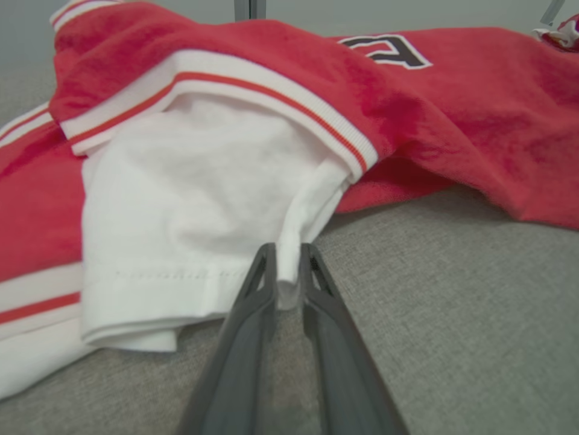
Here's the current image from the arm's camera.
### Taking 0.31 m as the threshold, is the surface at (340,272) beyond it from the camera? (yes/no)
no

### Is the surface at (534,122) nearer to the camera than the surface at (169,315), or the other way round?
the surface at (169,315)

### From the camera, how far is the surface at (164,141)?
around 0.108 m

